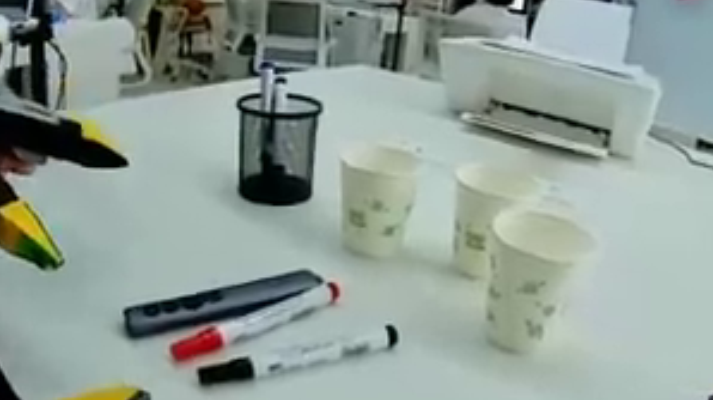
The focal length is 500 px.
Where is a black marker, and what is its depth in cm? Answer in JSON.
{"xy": [302, 355], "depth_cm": 28.7}
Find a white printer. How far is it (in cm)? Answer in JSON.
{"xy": [553, 92], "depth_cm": 90.8}
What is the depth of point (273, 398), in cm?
25.9
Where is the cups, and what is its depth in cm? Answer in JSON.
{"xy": [379, 200], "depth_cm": 40.9}
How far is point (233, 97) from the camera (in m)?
0.91
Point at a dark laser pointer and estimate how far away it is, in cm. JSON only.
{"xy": [223, 302], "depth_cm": 31.7}
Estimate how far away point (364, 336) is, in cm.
31.4
